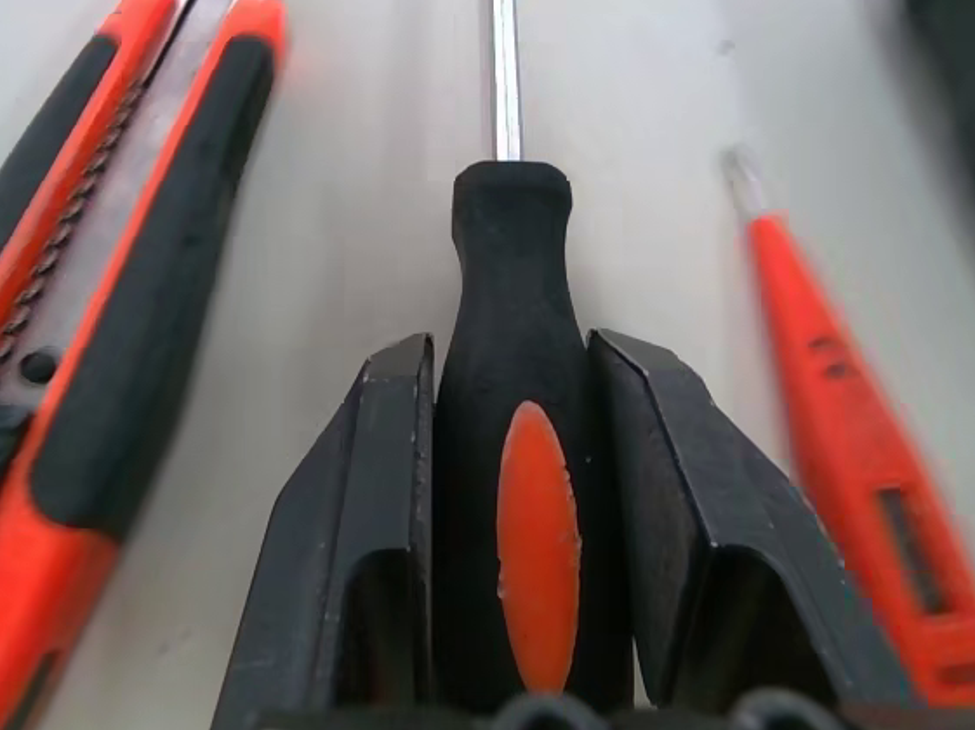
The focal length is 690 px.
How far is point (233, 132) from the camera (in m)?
0.116
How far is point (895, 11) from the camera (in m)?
0.158
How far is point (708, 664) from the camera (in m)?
0.062
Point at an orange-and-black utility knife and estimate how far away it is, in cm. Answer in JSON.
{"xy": [47, 341], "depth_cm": 9.8}
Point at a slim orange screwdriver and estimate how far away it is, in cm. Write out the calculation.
Position in the image: (869, 489)
Edge pixels: (798, 466), (892, 414)
Size in pixels = √((892 - 798)² + (466 - 414)²) = 107 px
Real size ≈ 1.5 cm
Depth = focal length × real size / size in pixels = 690 × 1.5 / 107 = 9.7 cm
